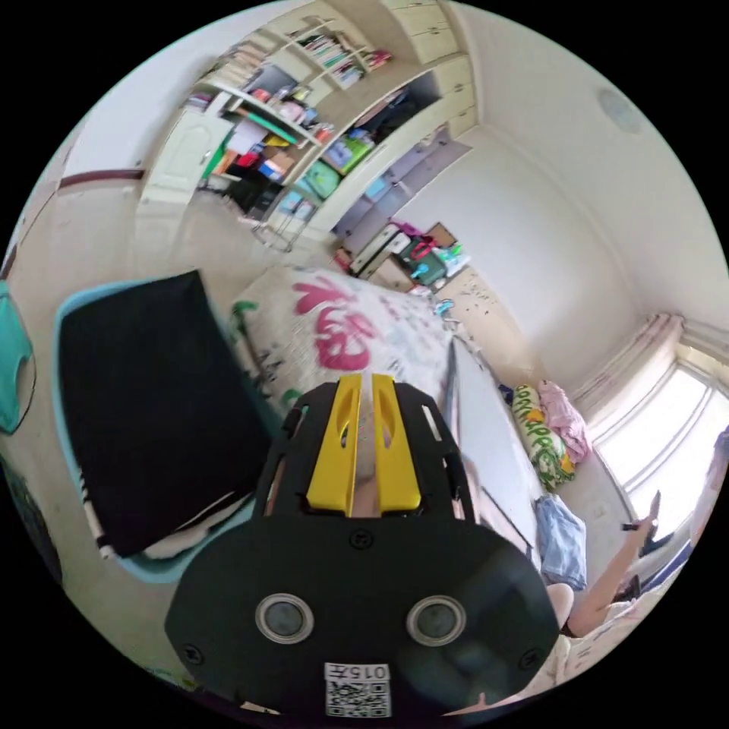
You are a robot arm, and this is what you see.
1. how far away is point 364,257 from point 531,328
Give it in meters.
They're about 2.82 m apart.
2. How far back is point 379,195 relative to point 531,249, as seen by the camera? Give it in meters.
0.54 m behind.
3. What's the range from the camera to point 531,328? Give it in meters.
About 2.70 m from the camera.
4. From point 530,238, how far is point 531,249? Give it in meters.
Just about 0.19 m.
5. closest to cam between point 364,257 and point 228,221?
Point 228,221 is the nearer one.
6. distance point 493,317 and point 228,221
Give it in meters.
~3.75 m
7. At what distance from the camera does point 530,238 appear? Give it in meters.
Roughly 2.29 m.
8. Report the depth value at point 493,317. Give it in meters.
Estimated at 2.87 m.
